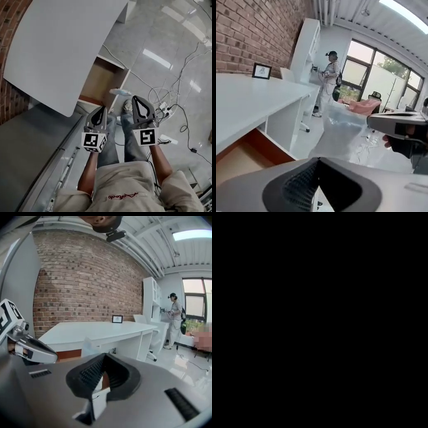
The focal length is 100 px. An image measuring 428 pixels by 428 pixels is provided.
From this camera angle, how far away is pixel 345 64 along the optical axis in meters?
3.061

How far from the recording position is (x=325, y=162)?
0.091 m

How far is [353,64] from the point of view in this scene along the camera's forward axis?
306.6 centimetres

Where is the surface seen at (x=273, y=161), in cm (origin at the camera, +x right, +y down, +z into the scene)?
(-19.4, 22.3, 33.8)

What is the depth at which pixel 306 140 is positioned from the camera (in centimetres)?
138.6

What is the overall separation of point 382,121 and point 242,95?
346 millimetres

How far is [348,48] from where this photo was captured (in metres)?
2.707

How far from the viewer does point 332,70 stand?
7.323ft

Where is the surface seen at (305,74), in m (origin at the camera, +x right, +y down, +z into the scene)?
(-0.384, -0.765, 2.275)

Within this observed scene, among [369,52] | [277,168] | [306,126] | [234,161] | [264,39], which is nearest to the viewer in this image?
[277,168]

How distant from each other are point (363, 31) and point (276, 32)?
8.931 ft

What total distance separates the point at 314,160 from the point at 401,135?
0.137 metres

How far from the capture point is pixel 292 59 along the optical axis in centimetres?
156.1

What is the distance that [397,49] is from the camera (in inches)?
101.88

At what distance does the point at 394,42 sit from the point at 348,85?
7.219 ft

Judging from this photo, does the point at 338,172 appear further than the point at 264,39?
No

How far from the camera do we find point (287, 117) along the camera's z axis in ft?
2.796

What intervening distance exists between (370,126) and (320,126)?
186.7cm

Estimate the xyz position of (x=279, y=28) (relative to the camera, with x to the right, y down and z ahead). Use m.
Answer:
(-0.502, -0.944, 0.950)

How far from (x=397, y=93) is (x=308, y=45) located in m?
3.681

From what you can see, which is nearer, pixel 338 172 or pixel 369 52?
pixel 338 172

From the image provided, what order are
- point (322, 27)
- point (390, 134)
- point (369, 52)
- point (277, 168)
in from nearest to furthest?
point (277, 168), point (390, 134), point (322, 27), point (369, 52)

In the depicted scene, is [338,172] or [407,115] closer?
[338,172]
